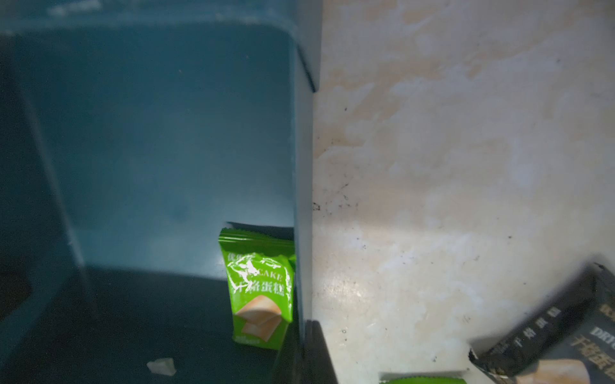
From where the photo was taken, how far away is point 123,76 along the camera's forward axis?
11.9 cm

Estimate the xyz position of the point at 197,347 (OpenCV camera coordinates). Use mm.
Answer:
(-73, 95, 147)

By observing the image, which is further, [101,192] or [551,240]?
[101,192]

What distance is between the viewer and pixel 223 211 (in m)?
0.133

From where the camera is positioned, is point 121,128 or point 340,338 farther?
point 340,338

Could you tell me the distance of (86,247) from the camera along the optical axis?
152 mm

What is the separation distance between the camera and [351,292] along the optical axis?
14.1cm

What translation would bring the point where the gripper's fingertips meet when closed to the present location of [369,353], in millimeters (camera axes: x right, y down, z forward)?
(41, 50, 56)

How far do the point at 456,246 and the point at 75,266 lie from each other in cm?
25.0

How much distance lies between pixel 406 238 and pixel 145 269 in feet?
0.582

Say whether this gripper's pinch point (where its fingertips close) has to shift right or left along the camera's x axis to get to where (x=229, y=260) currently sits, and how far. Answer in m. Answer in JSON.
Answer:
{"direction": "left", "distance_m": 0.048}

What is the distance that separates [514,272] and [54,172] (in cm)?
28.3

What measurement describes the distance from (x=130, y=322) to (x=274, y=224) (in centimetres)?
14.2

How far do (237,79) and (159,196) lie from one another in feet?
0.275

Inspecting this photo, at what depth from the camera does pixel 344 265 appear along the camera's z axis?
0.137m

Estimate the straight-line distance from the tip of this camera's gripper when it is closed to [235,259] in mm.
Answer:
56

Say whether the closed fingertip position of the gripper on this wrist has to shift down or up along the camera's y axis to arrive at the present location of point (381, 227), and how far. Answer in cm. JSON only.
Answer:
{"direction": "up", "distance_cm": 3.5}

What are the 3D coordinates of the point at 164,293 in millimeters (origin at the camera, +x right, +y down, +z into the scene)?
(-101, 64, 157)

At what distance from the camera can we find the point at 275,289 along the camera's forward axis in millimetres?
123

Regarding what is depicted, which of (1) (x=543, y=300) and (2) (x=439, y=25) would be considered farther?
(1) (x=543, y=300)

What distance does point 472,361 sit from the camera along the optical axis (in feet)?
0.428

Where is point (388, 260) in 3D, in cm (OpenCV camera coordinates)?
(5.1, 3.5, 13.1)

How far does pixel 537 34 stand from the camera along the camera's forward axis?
0.302 ft

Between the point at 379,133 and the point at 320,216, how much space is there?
0.055 metres

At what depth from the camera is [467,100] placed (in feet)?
0.337
